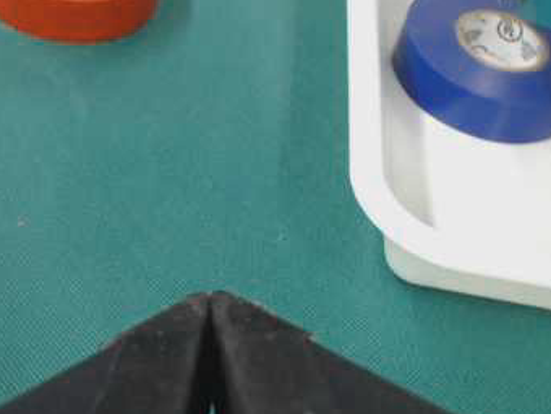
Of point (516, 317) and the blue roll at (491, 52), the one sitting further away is the blue roll at (491, 52).
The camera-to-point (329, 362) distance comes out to 12.3 centimetres.
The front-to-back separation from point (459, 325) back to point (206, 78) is 6.1 centimetres.
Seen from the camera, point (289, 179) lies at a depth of 35.3 centimetres.
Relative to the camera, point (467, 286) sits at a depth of 31.0 centimetres.
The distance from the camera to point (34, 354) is 28.6 centimetres.
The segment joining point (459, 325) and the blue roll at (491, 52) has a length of 11.8 centimetres.
